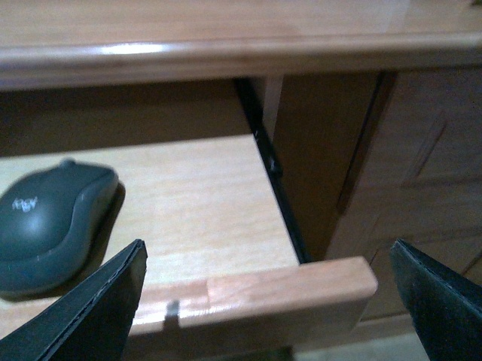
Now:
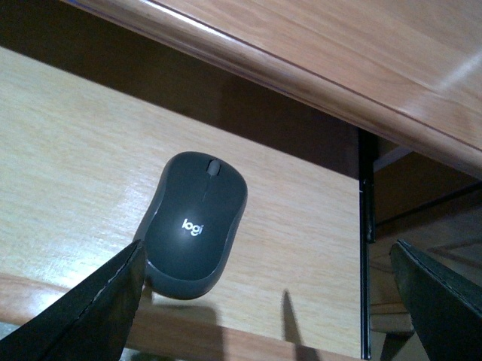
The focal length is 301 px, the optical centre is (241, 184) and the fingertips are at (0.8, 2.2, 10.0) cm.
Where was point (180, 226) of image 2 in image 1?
[10, 209]
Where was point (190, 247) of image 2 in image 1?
[21, 223]
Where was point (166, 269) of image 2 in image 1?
out of view
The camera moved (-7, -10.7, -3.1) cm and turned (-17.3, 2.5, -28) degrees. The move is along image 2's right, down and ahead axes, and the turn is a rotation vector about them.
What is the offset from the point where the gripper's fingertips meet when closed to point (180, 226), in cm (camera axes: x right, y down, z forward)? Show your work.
Match in image 1: (10, 209)
Lens distortion: small
With the camera's turn undone = (10, 209) rotated by (17.3, -2.5, 28) degrees = (9, -11)
Disparity in y = -11 − 226 = -237 px
Pixels from centre = -11 − 184 = -195 px
Depth = (focal length × move down − pixels from centre × move ahead) / disparity = (301 × (-10.7) − (-195) × (-3.1)) / (-237) = (-3220.7 − 604.5) / (-237) = -3825.2 / (-237) = 16.1 cm
Right of the camera = (x − centre x) × depth / focal length = (180 − 241) × 16.1 / 301 = -3.3 cm
Down from the camera = (y − centre y) × depth / focal length = (226 − 184) × 16.1 / 301 = 2.2 cm
From the fingertips = (right, down, depth) − fingertips = (-3.3, 2.2, 16.1) − (0.8, 2.2, 10.0) = (-4.1, 0.0, 6.1) cm
Would the fingertips close on that exact spot? no
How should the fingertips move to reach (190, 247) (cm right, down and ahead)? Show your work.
Match in image 1: (21, 223)
Lens distortion: small
With the camera's turn undone = (21, 223) rotated by (17.3, -2.5, 28) degrees = (17, 12)
Disparity in y = 12 − 247 = -235 px
Pixels from centre = 12 − 184 = -172 px
Depth = (focal length × move down − pixels from centre × move ahead) / disparity = (301 × (-10.7) − (-172) × (-3.1)) / (-235) = (-3220.7 − 533.2) / (-235) = -3753.9 / (-235) = 16.0 cm
Right of the camera = (x − centre x) × depth / focal length = (190 − 241) × 16.0 / 301 = -2.7 cm
Down from the camera = (y − centre y) × depth / focal length = (247 − 184) × 16.0 / 301 = 3.3 cm
From the fingertips = (right, down, depth) − fingertips = (-2.7, 3.3, 16.0) − (0.8, 2.2, 10.0) = (-3.5, 1.1, 6.0) cm
Would the fingertips close on that exact spot? no
